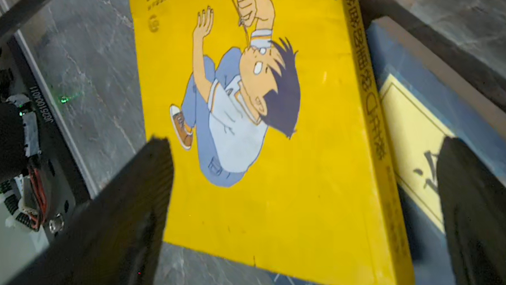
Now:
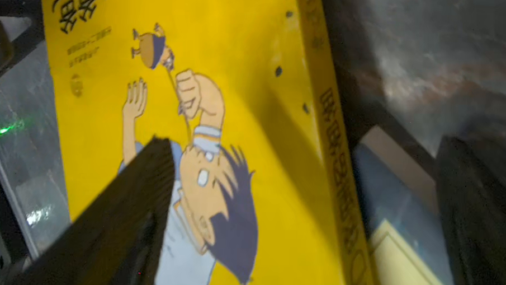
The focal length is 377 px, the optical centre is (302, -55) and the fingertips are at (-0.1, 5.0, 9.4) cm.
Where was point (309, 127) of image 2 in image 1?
[336, 8]
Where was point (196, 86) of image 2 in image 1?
[253, 2]
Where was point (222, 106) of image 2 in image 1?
[273, 12]
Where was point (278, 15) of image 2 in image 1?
out of view
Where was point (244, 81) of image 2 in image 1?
out of view
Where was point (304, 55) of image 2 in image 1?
out of view
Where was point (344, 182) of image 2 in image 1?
[361, 48]
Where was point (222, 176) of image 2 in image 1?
[273, 62]
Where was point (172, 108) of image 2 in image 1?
[233, 23]
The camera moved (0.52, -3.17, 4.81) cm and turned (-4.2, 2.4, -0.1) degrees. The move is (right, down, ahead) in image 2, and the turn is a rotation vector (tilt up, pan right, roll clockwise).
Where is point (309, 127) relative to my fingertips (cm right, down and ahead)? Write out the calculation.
Same point in image 1: (336, 8)
Lens distortion: small
With the camera's turn undone = (336, 8) rotated by (4.2, -2.4, 0.1) degrees = (320, -20)
Shift in y = -20 − 127 = -147 px
Pixels from centre = -20 − (-55) = 35 px
Depth = (focal length × move down − pixels from centre × move ahead) / shift = (377 × (-3.17) − 35 × 4.81) / (-147) = (-1195.09 − 168.35) / (-147) = -1363.44 / (-147) = 9.3 cm
Right of the camera ≈ 0.2 cm
Down from the camera ≈ 4.2 cm
From the fingertips = (right, down, depth) − fingertips = (0.2, 4.2, 9.3) − (-0.1, 5.0, 9.4) = (0.3, -0.8, -0.1) cm
Between the fingers? yes
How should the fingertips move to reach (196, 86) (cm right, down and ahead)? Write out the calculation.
Same point in image 1: (253, 2)
Lens distortion: small
With the camera's turn undone = (253, 2) rotated by (4.2, -2.4, 0.1) degrees = (237, -26)
Shift in y = -26 − 86 = -112 px
Pixels from centre = -26 − (-55) = 29 px
Depth = (focal length × move down − pixels from centre × move ahead) / shift = (377 × (-3.17) − 29 × 4.81) / (-112) = (-1195.09 − 139.49) / (-112) = -1334.58 / (-112) = 11.9 cm
Right of the camera ≈ -3.4 cm
Down from the camera ≈ 4.2 cm
From the fingertips = (right, down, depth) − fingertips = (-3.4, 4.2, 11.9) − (-0.1, 5.0, 9.4) = (-3.3, -0.8, 2.5) cm
Between the fingers? no
